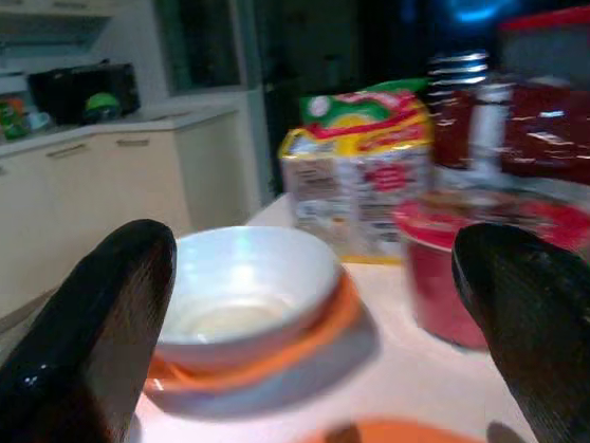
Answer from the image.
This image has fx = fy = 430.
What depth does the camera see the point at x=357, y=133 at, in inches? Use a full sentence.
In this image, the depth of the point at x=357, y=133 is roughly 16.8 inches.
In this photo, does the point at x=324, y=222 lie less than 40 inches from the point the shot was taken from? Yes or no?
Yes
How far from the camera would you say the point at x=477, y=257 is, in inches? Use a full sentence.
The camera is separated from the point at x=477, y=257 by 3.6 inches.
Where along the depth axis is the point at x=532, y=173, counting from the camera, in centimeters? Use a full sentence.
The distance between the lens and the point at x=532, y=173 is 33.7 centimeters.
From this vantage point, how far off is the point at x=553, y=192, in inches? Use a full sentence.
In this image, the depth of the point at x=553, y=192 is roughly 13.0 inches.
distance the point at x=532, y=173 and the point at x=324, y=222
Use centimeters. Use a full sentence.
Measured in 3D, the distance from the point at x=532, y=173 to the point at x=324, y=222 is 18.7 centimeters.
